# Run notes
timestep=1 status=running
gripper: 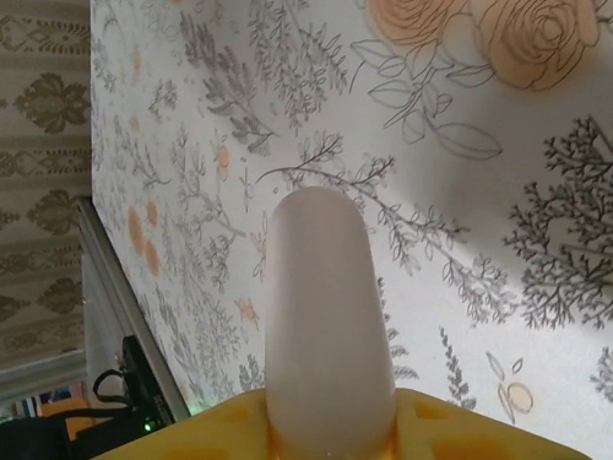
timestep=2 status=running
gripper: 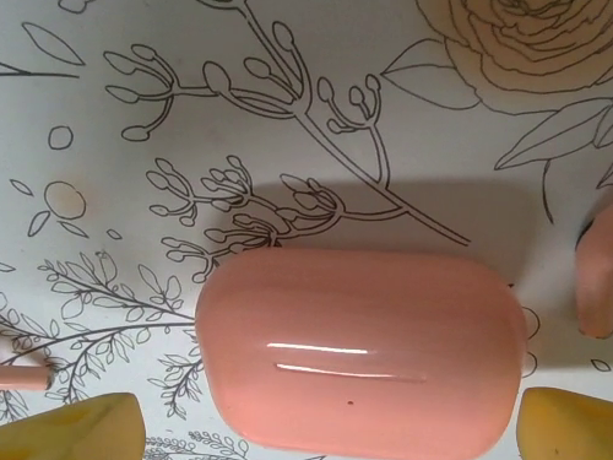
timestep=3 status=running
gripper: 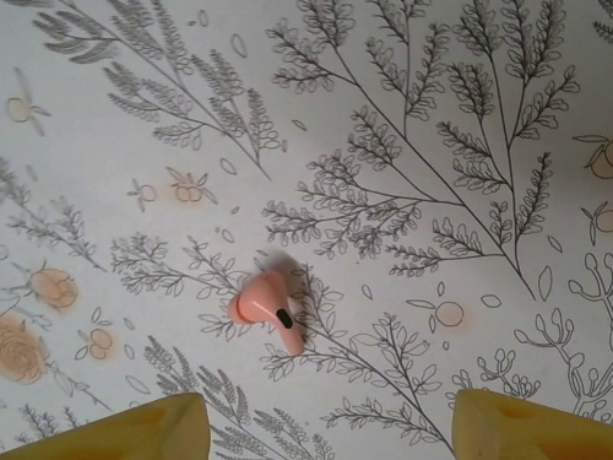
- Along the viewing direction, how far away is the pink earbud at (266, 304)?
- ~15.2cm.
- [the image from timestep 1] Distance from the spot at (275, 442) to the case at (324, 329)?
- ~2.0cm.
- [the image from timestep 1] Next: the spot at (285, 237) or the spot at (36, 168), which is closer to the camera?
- The spot at (285, 237).
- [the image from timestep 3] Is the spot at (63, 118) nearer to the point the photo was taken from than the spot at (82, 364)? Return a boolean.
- True
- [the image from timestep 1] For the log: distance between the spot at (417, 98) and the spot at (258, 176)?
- ~9.9cm.
